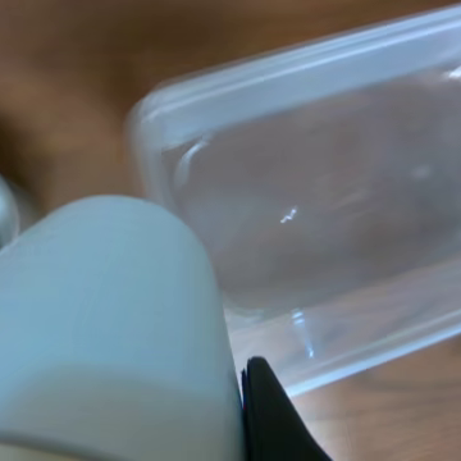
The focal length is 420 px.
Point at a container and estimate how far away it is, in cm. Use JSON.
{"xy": [380, 196], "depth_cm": 34.8}
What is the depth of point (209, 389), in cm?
7.7
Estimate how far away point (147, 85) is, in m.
0.315
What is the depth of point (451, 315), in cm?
36.4
